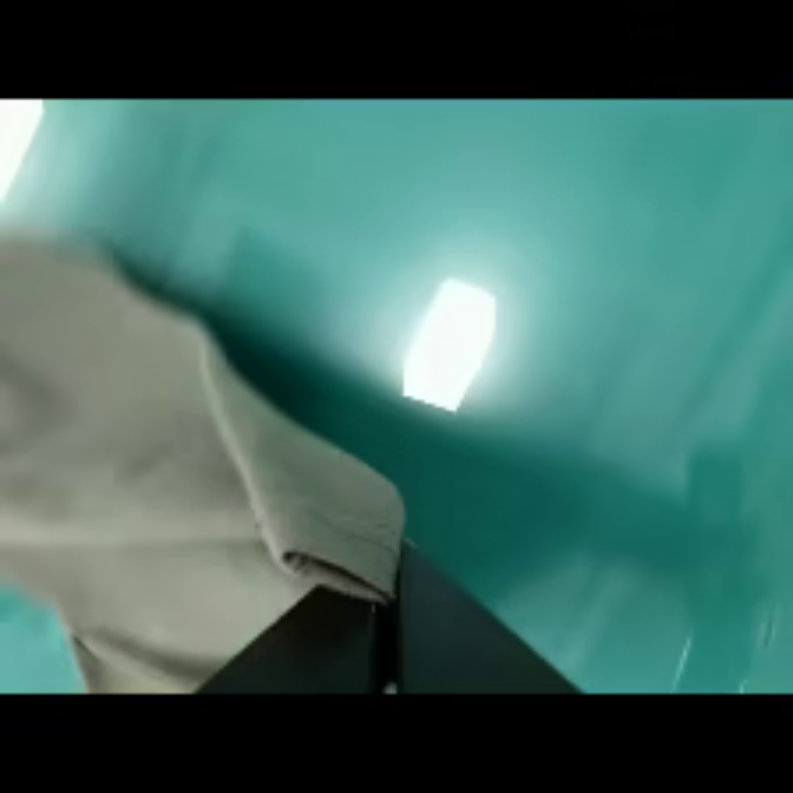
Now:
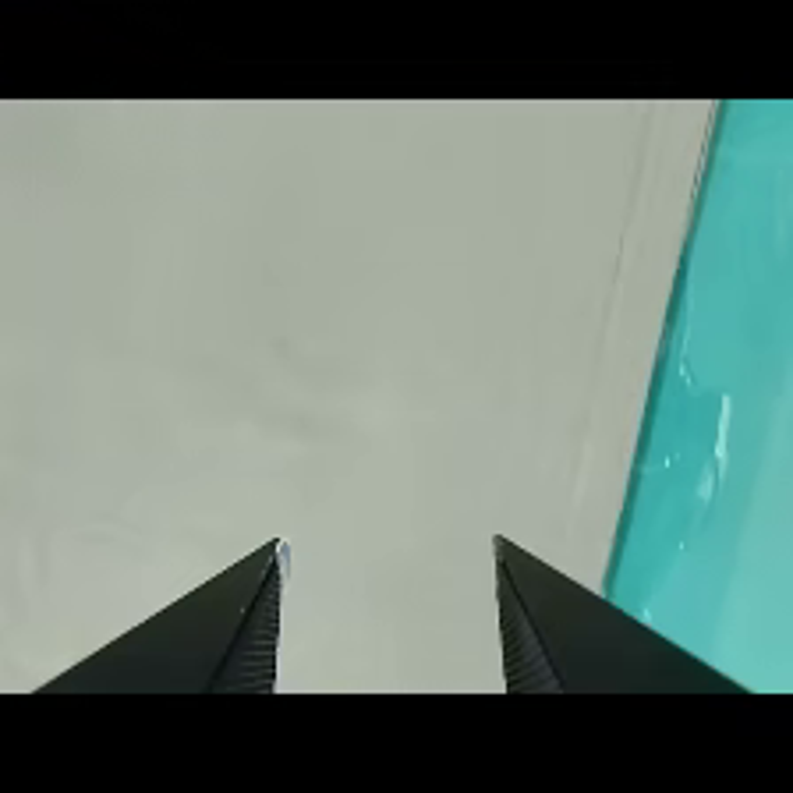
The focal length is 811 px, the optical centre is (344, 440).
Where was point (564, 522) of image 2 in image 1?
out of view
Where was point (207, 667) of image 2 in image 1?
on the gripper
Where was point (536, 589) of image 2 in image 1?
on the gripper
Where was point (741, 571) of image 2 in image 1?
out of view
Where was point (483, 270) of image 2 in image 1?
out of view
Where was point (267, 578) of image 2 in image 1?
on the gripper
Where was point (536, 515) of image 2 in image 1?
out of view
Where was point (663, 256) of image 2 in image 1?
out of view
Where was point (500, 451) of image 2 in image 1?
out of view
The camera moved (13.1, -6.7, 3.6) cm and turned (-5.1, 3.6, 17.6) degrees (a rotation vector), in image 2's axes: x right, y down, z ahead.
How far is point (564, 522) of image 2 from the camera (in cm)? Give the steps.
Match in image 1: out of view, so can't triangulate
Depth ≈ 32.3 cm
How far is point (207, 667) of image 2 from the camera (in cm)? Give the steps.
Match in image 1: it moves with the camera, so can't triangulate
Depth ≈ 11.9 cm
